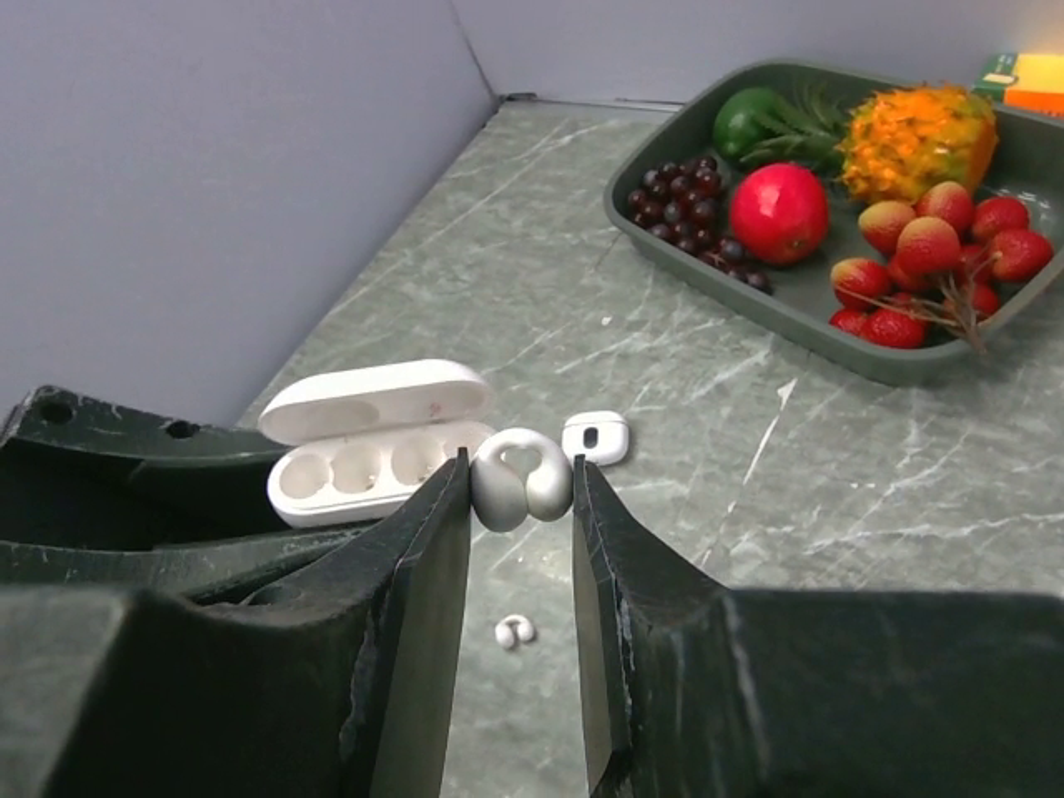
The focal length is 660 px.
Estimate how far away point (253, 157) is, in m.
0.67
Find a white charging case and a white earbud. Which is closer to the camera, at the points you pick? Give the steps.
White charging case: pixel (371, 431), depth ≈ 18.8 cm
White earbud: pixel (504, 497), depth ≈ 14.8 cm
Depths: 14.8 < 18.8
Answer: white earbud
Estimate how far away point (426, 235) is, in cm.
77.3
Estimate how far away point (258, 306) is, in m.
0.72
